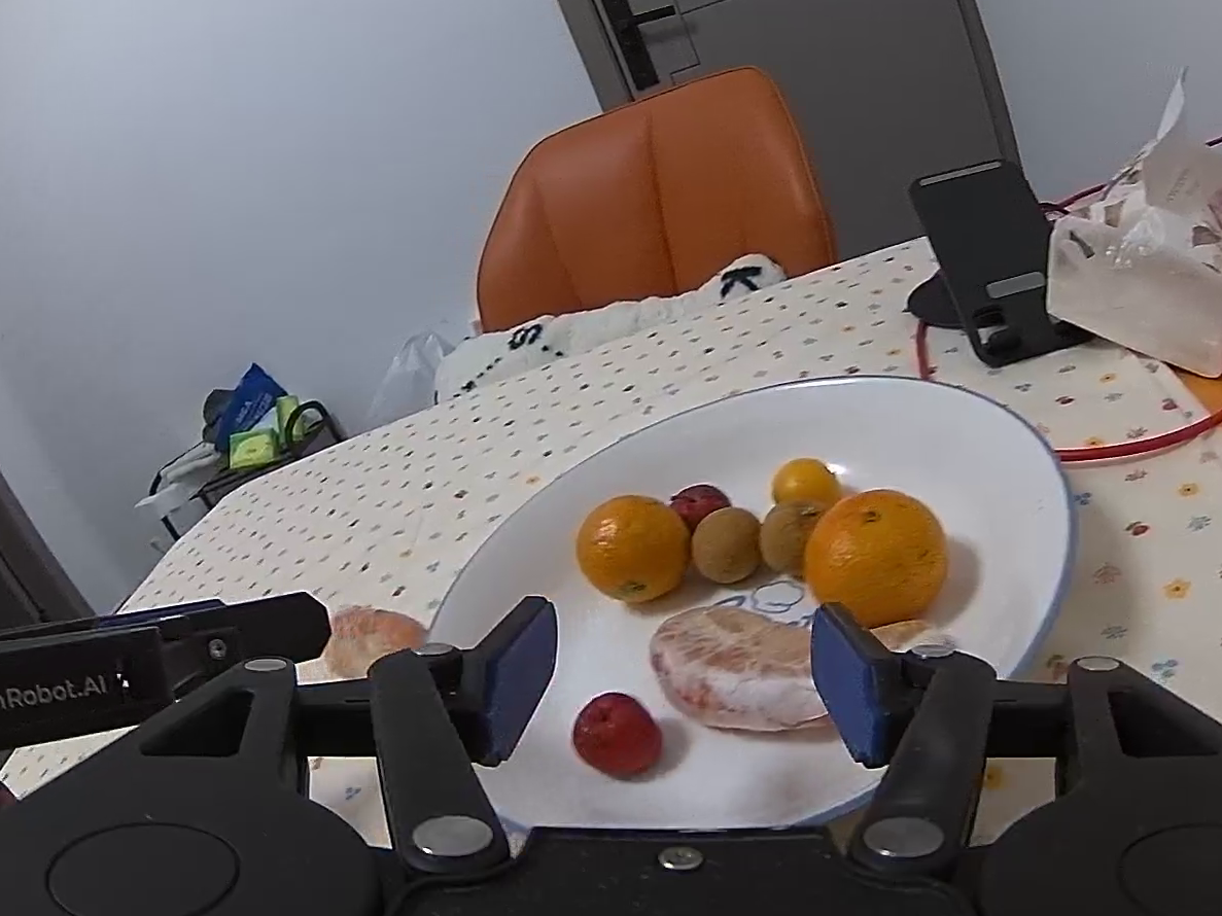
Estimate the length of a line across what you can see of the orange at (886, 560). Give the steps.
True size ≈ 4.0 cm
Endpoints: (817, 522), (938, 590)
Apparent size = √((938 − 817)² + (590 − 522)²) = 139 px
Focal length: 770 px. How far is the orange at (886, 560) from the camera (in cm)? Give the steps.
Depth = focal length × true size / apparent size = 770 × 4.0 / 139 = 22.2 cm
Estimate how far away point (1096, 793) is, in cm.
5.8
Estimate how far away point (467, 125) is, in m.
1.628
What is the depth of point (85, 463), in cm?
206.3
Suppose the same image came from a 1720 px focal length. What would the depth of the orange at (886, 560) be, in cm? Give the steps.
Depth = focal length × true size / apparent size = 1720 × 4.0 / 139 = 49.5 cm
